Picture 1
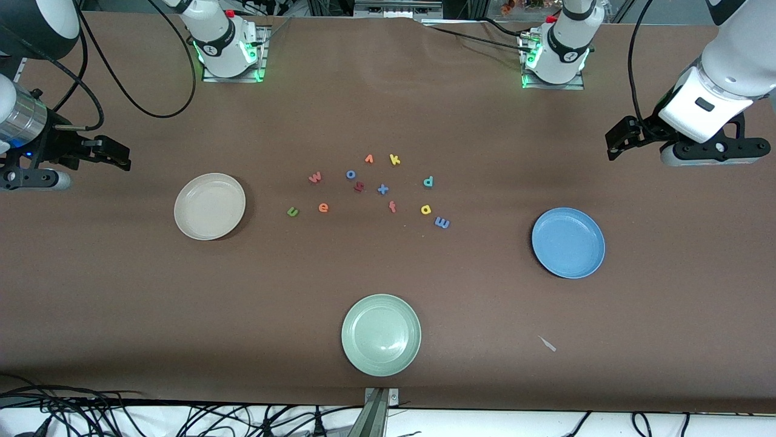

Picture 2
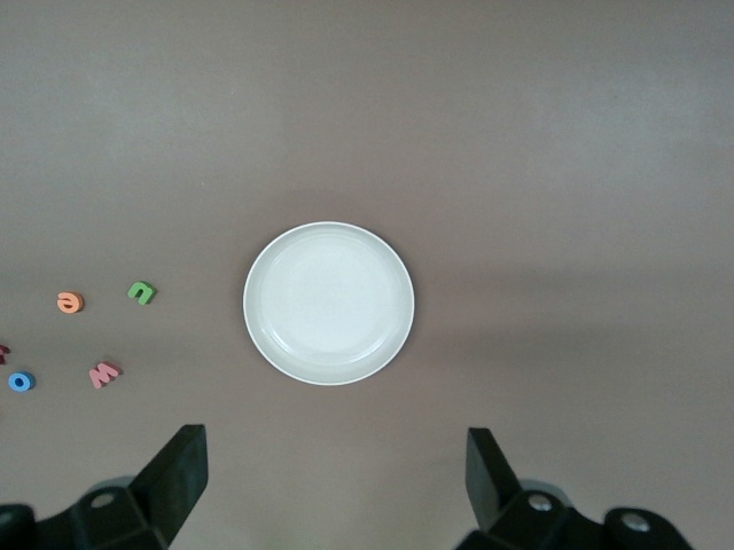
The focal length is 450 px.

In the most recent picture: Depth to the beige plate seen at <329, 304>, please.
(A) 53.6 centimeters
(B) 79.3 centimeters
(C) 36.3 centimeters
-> A
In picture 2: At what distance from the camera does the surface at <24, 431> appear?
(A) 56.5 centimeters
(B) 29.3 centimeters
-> A
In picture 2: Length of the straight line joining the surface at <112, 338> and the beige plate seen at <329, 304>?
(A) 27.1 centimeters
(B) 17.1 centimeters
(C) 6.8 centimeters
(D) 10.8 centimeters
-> A
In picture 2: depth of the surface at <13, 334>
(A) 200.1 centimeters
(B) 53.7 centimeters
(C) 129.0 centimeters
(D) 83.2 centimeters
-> B
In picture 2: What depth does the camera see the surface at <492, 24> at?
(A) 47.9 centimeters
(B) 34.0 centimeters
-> A
